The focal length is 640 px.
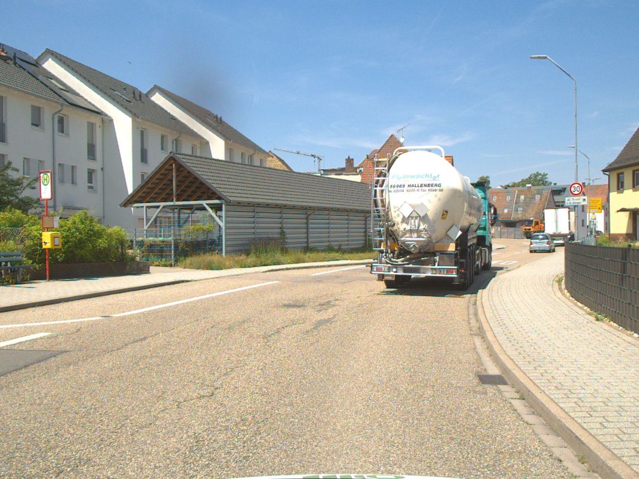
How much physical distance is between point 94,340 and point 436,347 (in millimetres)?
4943

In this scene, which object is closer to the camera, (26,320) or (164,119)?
(26,320)

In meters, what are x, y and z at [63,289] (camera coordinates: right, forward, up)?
(-6.40, 16.10, -1.19)

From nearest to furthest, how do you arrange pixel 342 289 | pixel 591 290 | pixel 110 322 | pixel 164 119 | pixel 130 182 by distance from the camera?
pixel 110 322
pixel 591 290
pixel 342 289
pixel 130 182
pixel 164 119

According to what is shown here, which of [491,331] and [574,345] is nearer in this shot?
[574,345]

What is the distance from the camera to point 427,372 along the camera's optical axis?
7.37m

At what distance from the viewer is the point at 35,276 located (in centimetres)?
1816

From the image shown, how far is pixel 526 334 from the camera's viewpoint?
379 inches

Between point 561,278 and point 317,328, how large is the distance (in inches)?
469

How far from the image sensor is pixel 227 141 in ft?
167

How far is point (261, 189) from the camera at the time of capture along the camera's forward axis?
32.3m

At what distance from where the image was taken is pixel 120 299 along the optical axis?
15.3m

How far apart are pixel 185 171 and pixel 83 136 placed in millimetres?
11030

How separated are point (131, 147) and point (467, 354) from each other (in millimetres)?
35193

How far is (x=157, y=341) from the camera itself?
9396 mm

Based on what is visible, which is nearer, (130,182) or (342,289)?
(342,289)

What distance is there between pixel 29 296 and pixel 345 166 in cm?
6678

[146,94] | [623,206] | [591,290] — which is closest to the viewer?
[591,290]

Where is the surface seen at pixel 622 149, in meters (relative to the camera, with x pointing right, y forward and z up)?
(28.03, 59.53, 7.98)

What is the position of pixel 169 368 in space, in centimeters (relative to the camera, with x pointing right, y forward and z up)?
(-174, 746, -142)

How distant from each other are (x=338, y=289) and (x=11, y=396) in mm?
13217

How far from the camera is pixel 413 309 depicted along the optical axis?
542 inches

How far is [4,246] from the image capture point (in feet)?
57.5
